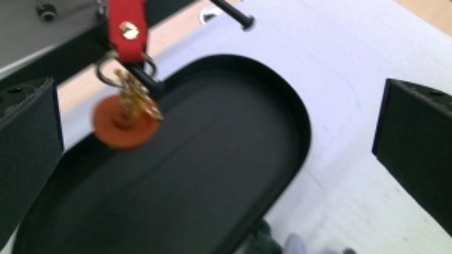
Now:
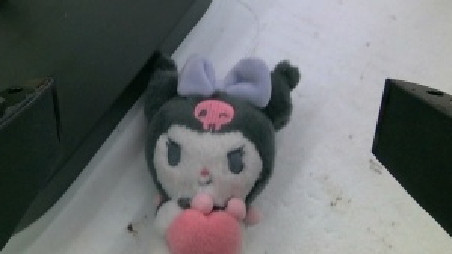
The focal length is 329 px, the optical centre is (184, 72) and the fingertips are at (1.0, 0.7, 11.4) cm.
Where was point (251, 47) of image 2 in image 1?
[320, 220]
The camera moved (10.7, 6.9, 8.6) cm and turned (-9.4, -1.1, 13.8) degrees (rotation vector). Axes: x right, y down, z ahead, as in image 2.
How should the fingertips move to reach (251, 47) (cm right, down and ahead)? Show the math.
Match in image 1: (320, 220)
Lens distortion: small
Without the rotation = (320, 220) rotated by (9.4, 1.1, -13.8) degrees = (344, 125)
Disparity in x = 344 - 251 = 93 px
Pixels from centre = 344 - 184 = 160 px
Depth = (focal length · move right - pixels from centre · move ahead) / disparity = (329 · 10.7 - 160 · 8.6) / 93 = (3520.3 - 1376) / 93 = 2144.3 / 93 = 23.1 cm
Right of the camera = (x - centre x) · depth / focal length = (251 - 184) · 23.1 / 329 = 4.7 cm
Down from the camera = (y - centre y) · depth / focal length = (47 - 72) · 23.1 / 329 = -1.8 cm
From the fingertips = (right, down, depth) - fingertips = (4.7, -1.8, 23.1) - (1.0, 0.7, 11.4) = (3.7, -2.5, 11.7) cm
Between the fingers? no
